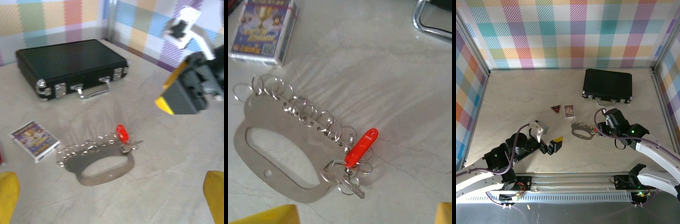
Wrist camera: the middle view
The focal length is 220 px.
Measure the gap from the fingertips to the red tag at (360,147).
12.9 centimeters.
How far must I push the gripper forward so the fingertips line up with the keys at (352,186)?
11.4 centimeters.
State the lateral offset of the keys at (352,186) with respect to the gripper tips.
Left 1.3 centimeters.
